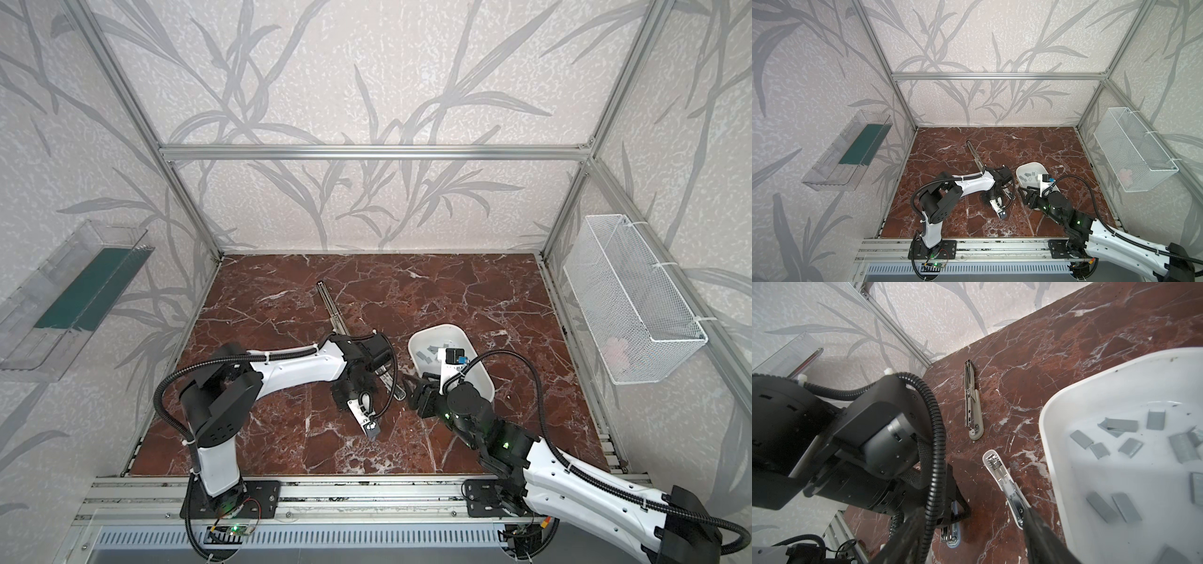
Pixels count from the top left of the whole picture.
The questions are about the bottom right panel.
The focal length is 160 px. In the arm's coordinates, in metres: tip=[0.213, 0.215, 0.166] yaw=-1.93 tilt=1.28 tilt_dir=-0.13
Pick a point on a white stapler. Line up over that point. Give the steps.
White stapler: pixel (998, 470)
Spot straight below the gripper: (1049, 545)
Gap right in the picture ≈ -0.041 m
Gap up in the picture ≈ 0.092 m
Picture right, in the arm's axes = (cos(yaw), sin(yaw)) = (cos(-1.93), sin(-1.93)) = (-0.352, -0.936)
Picture up, in the arm's axes = (-sin(yaw), cos(yaw)) = (0.936, -0.352)
Move = gap right × picture right + gap up × picture up = -0.041 × (-0.352, -0.936) + 0.092 × (0.936, -0.352) = (0.101, 0.006) m
Target = tip + move = (0.213, 0.215) + (0.101, 0.006) = (0.314, 0.221) m
Length of the move = √(0.101² + 0.006²) = 0.101 m
Lined up already (within 0.02 m)? 0.101 ≥ 0.02, so no
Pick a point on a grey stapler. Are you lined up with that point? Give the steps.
Grey stapler: pixel (973, 409)
Spot straight below the gripper: (1049, 545)
Gap right in the picture ≈ -0.090 m
Gap up in the picture ≈ 0.261 m
Picture right, in the arm's axes = (cos(yaw), sin(yaw)) = (cos(-1.93), sin(-1.93)) = (-0.352, -0.936)
Picture up, in the arm's axes = (-sin(yaw), cos(yaw)) = (0.936, -0.352)
Move = gap right × picture right + gap up × picture up = -0.090 × (-0.352, -0.936) + 0.261 × (0.936, -0.352) = (0.276, -0.008) m
Target = tip + move = (0.213, 0.215) + (0.276, -0.008) = (0.489, 0.207) m
Length of the move = √(0.276² + (-0.008)²) = 0.276 m
Lined up (within 0.02 m)? 0.276 ≥ 0.02, so no
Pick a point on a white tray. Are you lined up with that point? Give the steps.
White tray: pixel (1047, 418)
Spot straight below the gripper: (1049, 545)
Gap right in the picture ≈ 0.055 m
Gap up in the picture ≈ 0.119 m
Picture right, in the arm's axes = (cos(yaw), sin(yaw)) = (cos(-1.93), sin(-1.93)) = (-0.352, -0.936)
Picture up, in the arm's axes = (-sin(yaw), cos(yaw)) = (0.936, -0.352)
Move = gap right × picture right + gap up × picture up = 0.055 × (-0.352, -0.936) + 0.119 × (0.936, -0.352) = (0.092, -0.093) m
Target = tip + move = (0.213, 0.215) + (0.092, -0.093) = (0.305, 0.122) m
Length of the move = √(0.092² + (-0.093)²) = 0.131 m
Lined up (within 0.02 m)? 0.131 ≥ 0.02, so no
